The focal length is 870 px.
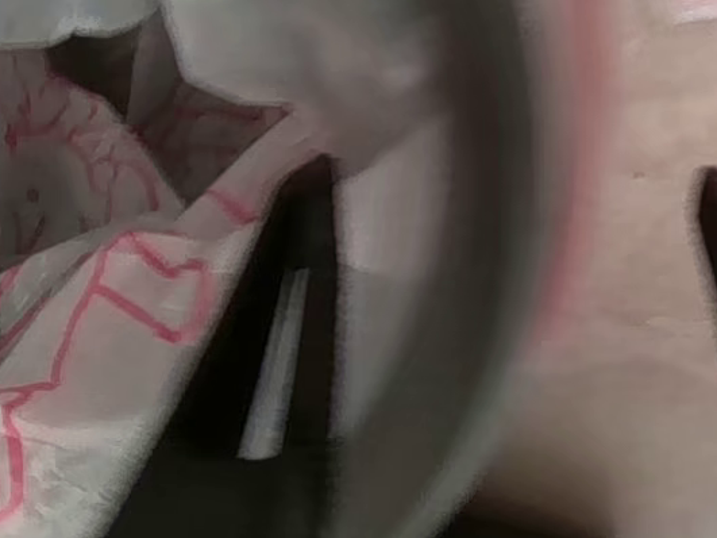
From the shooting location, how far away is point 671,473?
591mm

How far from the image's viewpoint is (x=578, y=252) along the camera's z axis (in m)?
0.475

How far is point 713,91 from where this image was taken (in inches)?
16.19

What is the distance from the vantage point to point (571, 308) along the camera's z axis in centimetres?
49.9

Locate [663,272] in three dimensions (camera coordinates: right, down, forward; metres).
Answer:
(0.175, 0.002, 0.483)

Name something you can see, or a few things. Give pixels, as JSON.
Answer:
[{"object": "ring", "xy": [457, 141]}]

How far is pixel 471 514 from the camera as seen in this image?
599 mm

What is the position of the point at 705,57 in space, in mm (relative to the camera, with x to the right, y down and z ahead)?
(168, -102, 400)

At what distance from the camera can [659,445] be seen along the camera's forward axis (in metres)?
0.574

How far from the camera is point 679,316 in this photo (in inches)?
19.91

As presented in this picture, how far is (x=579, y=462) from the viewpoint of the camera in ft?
1.898
